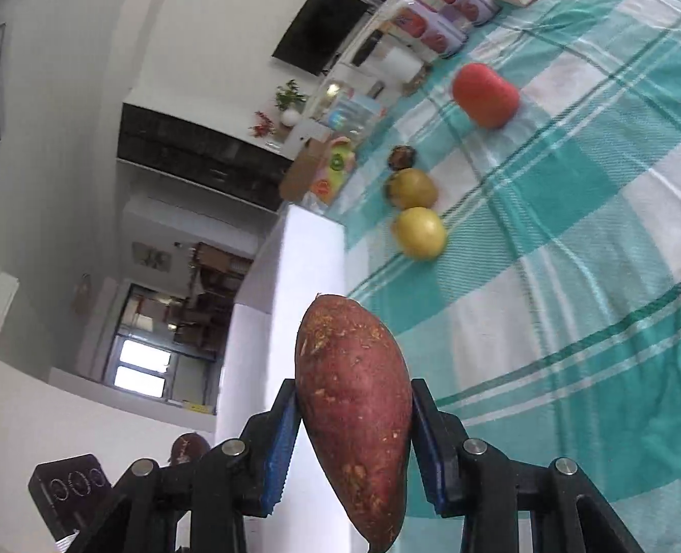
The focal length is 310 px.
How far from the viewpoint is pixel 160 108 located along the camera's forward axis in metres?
2.54

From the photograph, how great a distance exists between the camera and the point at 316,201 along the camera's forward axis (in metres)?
0.63

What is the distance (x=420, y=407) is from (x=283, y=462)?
47 mm

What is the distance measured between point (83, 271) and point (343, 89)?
17.410 feet

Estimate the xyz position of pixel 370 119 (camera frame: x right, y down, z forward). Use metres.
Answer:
(0.052, -0.287, 0.520)

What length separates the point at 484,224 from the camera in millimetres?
251

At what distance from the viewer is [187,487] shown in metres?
0.06

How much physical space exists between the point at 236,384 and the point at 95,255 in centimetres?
498.6

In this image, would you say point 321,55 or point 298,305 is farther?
point 321,55

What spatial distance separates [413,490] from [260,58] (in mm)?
3188

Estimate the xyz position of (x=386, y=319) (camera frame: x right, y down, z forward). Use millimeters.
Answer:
(50, 46, 335)

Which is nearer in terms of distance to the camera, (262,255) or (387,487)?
(387,487)

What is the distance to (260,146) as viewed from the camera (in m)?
3.03

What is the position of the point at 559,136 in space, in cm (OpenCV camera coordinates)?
(17.9, -12.3, 19.6)

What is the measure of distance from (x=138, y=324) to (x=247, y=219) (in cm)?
276.5

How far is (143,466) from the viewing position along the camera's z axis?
0.202 ft

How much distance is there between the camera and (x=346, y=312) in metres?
0.11

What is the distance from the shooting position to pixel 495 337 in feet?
0.67

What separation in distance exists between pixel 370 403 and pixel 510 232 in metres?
0.20

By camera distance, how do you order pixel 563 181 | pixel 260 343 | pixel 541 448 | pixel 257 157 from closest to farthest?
pixel 541 448, pixel 563 181, pixel 260 343, pixel 257 157

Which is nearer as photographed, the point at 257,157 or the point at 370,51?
the point at 370,51

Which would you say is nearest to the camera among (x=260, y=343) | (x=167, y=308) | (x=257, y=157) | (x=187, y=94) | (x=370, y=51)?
(x=370, y=51)

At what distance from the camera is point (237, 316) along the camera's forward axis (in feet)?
2.14
